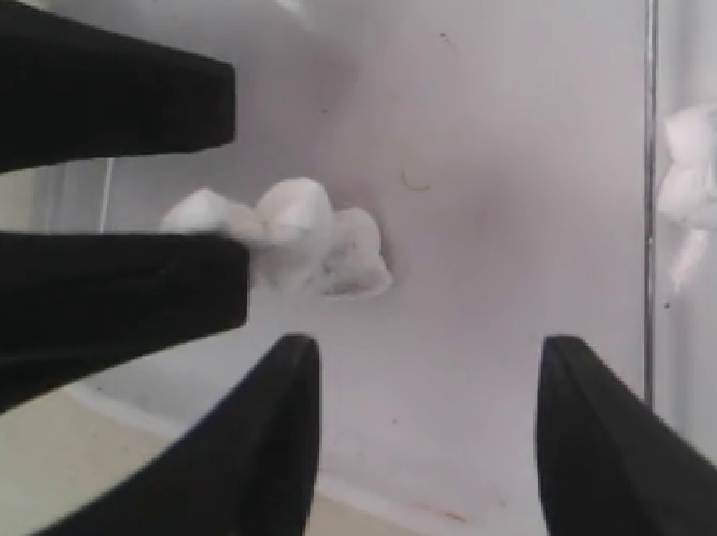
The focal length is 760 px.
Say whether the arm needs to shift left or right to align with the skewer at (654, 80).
right
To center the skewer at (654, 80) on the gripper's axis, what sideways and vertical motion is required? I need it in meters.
right 0.055, then up 0.031
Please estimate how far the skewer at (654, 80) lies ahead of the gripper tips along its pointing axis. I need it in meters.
0.081
